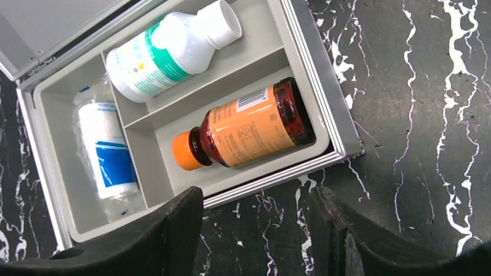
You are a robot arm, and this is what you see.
The white bottle @ (173, 51) is not as close as the lid @ (49, 4) to which side edge of the photo, left or right? Answer: left
In the camera image, with column numbers increasing leftward, does the lid @ (49, 4) have a larger or smaller column number than the gripper? Answer: larger
In standard image coordinates, where y grows downward, which of the white bottle @ (173, 51) or the lid @ (49, 4) has the smaller y value? Answer: the lid
Looking from the camera, where would a wedge on the white bottle @ (173, 51) stop it from drifting sideways into the orange bottle @ (266, 122), left or right? Answer: right
